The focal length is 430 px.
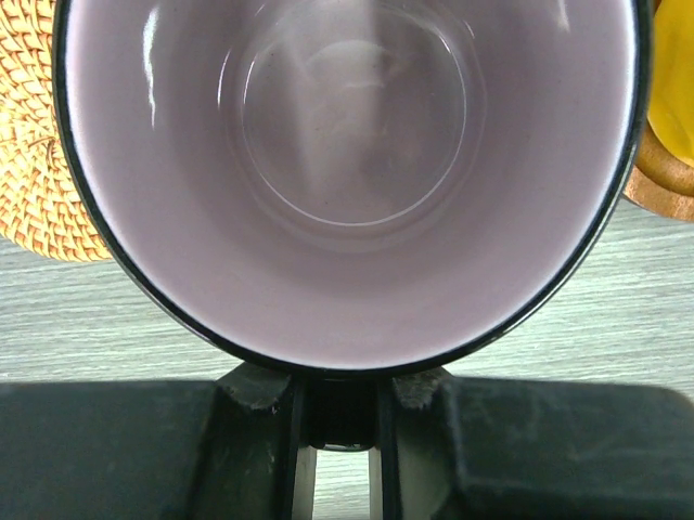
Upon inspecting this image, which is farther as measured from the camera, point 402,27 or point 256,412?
point 402,27

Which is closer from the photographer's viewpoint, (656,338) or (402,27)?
(402,27)

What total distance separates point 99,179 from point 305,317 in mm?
43

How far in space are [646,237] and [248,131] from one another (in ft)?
0.523

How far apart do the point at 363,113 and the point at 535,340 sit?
0.126 metres

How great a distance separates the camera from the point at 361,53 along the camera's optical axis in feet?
0.438

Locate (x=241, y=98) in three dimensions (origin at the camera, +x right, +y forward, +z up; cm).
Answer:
(-3.2, 12.9, 5.0)

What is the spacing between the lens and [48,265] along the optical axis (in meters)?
0.184

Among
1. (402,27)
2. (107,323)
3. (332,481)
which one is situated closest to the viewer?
(402,27)

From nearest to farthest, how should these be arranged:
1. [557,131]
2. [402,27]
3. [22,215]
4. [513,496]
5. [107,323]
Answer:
[513,496], [557,131], [402,27], [22,215], [107,323]

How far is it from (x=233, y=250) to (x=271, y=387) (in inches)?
1.17

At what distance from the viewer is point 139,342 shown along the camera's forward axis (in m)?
0.198

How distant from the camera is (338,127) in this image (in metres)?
0.138

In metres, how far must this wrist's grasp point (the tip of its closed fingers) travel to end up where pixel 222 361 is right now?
0.081

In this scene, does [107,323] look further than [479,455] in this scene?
Yes

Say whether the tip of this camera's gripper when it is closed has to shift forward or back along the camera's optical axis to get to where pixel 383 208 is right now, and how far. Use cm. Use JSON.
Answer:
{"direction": "back", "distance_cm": 2.0}

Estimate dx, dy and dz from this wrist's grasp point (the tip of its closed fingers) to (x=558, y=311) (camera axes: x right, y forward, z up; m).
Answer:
(0.094, 0.034, -0.005)

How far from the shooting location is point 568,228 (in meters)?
0.071

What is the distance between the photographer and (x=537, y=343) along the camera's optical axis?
19.0 cm

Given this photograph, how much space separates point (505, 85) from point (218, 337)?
0.082m

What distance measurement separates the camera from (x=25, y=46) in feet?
0.475

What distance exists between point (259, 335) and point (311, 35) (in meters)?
0.098

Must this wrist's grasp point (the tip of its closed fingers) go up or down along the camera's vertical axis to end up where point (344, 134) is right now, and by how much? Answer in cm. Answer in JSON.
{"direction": "up", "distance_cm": 5.8}

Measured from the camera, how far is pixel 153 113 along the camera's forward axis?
0.084 metres

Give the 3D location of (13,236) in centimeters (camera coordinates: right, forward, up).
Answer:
(-13.8, 17.3, 1.1)

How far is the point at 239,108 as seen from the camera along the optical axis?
0.423ft

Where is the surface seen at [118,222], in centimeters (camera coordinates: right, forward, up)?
(-3.8, 7.1, 0.7)
